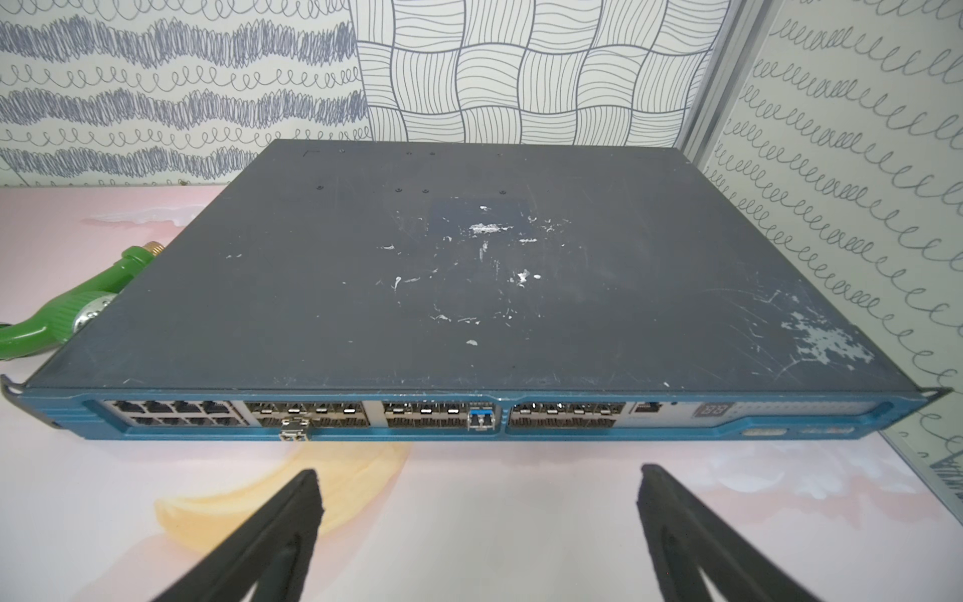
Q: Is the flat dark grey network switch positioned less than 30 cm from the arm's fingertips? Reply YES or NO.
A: YES.
